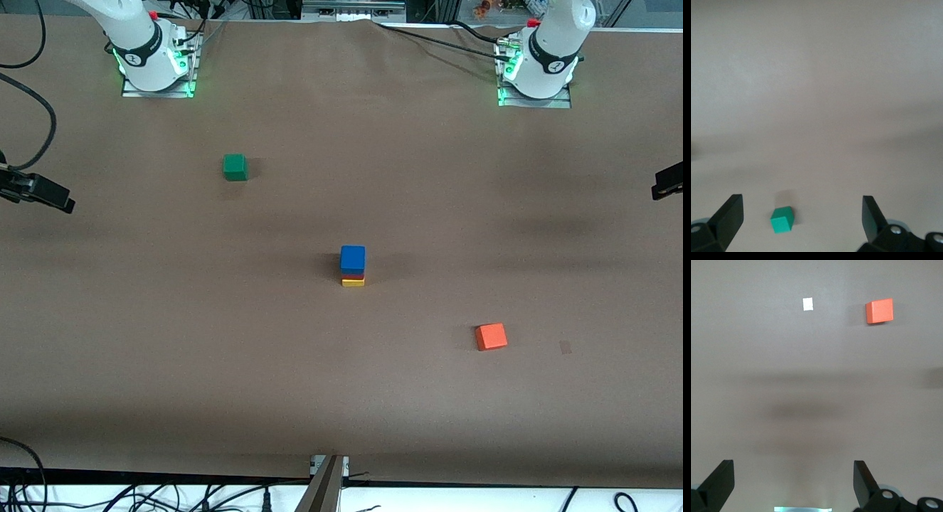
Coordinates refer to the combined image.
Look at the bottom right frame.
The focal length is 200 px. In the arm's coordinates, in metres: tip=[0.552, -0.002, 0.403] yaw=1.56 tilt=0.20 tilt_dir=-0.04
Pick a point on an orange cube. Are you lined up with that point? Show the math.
Orange cube: at (880, 310)
Where the gripper would land: (804, 368)
Offset right in the picture ≈ 0.182 m
Offset up in the picture ≈ 0.144 m
Picture right, in the arm's axes = (cos(yaw), sin(yaw)) = (cos(1.56), sin(1.56)) = (0.011, 1.000)
Picture up, in the arm's axes = (-sin(yaw), cos(yaw)) = (-1.000, 0.011)
Move = offset right * picture right + offset up * picture up = 0.182 * (0.011, 1.000) + 0.144 * (-1.000, 0.011) = (-0.142, 0.184) m
Target = tip + move = (0.552, -0.002) + (-0.142, 0.184) = (0.410, 0.182) m
Length of the move = sqrt((-0.142)^2 + 0.184^2) = 0.232 m
Lined up (within 0.02 m)? 0.232 >= 0.02, so no
